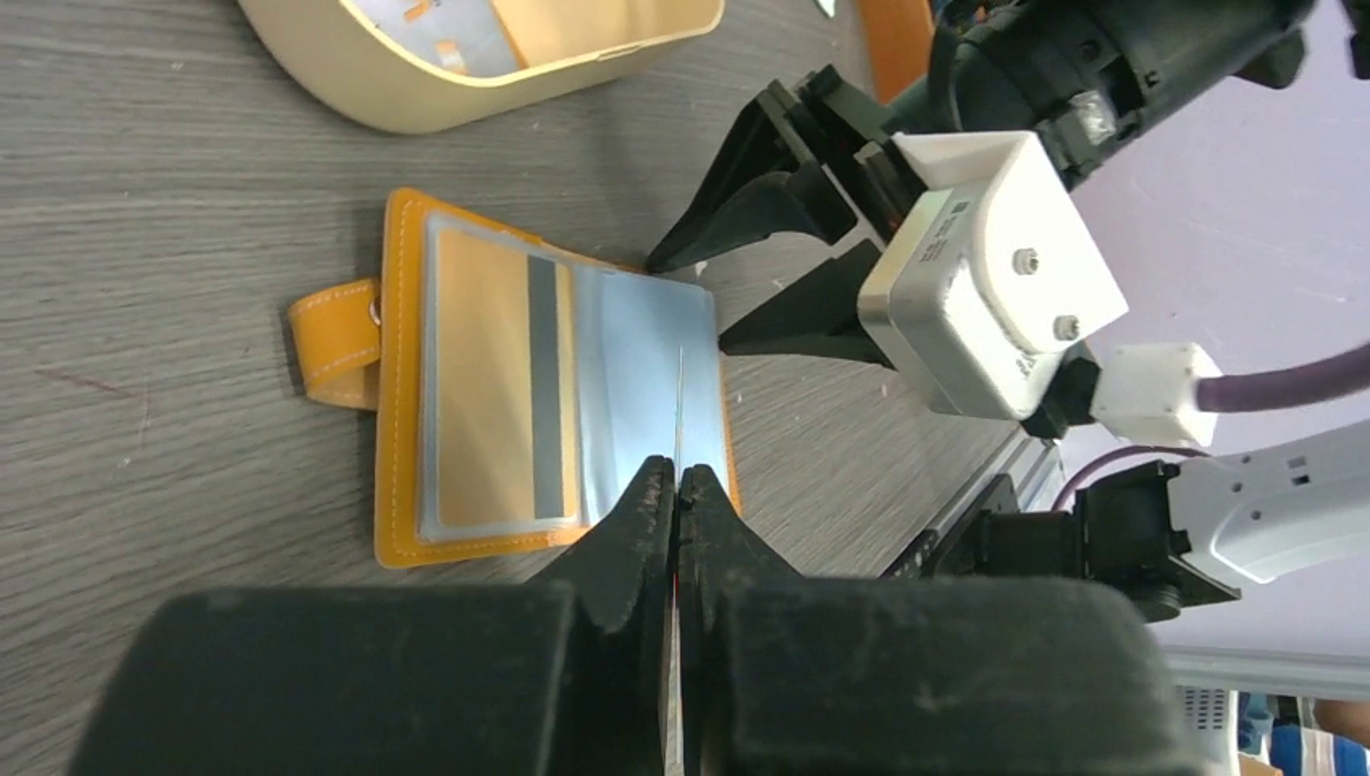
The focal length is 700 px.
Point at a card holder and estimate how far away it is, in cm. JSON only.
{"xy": [521, 354], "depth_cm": 21.6}
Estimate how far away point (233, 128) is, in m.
0.176
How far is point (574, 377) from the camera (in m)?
0.236
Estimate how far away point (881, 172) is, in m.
0.185
